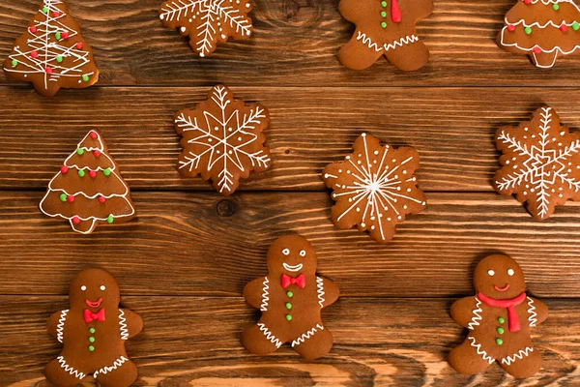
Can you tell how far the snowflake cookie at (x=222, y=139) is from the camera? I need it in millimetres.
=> 646 mm
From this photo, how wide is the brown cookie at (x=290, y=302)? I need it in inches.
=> 2.6 in
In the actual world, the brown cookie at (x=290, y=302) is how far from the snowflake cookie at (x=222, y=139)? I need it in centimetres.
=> 13.5 cm
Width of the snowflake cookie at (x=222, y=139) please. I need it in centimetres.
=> 6.5 cm
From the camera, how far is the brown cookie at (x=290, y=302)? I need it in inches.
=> 25.2 in
